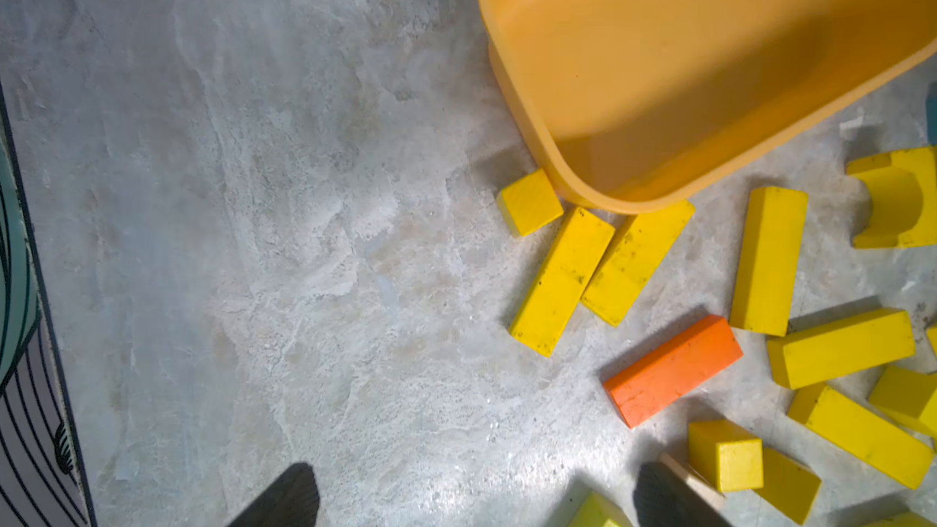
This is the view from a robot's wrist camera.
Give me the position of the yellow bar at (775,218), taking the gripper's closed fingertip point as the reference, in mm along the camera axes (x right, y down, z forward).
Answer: [196, -79, 145]
